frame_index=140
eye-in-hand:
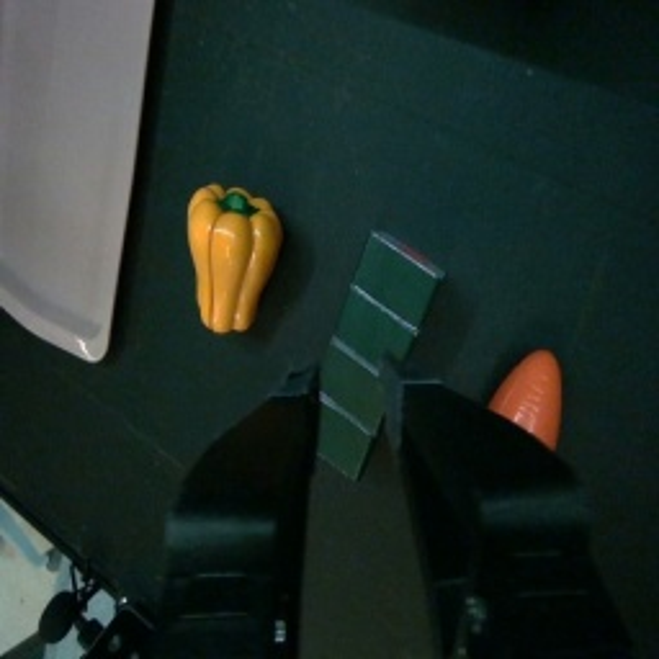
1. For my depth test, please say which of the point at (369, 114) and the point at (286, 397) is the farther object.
the point at (369, 114)
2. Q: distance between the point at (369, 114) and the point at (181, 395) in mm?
185 millimetres
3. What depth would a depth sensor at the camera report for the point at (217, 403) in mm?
272 millimetres
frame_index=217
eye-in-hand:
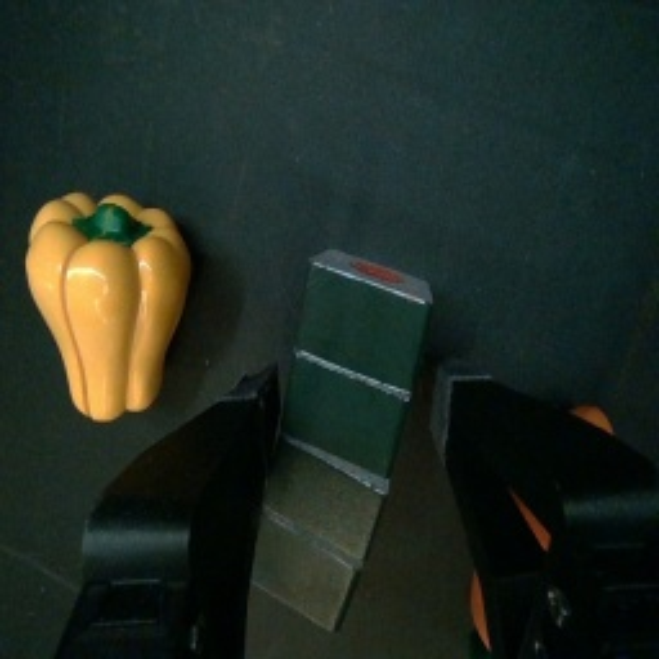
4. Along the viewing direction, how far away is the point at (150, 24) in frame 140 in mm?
250 millimetres
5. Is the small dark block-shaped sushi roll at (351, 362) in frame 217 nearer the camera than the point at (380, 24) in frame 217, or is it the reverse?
the small dark block-shaped sushi roll at (351, 362) in frame 217
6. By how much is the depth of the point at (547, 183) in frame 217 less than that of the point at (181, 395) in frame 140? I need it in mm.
142 millimetres
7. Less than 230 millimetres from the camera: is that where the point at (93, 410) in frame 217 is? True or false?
true
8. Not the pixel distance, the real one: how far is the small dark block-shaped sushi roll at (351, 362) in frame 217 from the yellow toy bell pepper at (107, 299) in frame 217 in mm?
75 millimetres
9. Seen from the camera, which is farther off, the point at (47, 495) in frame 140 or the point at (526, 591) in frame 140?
the point at (47, 495) in frame 140
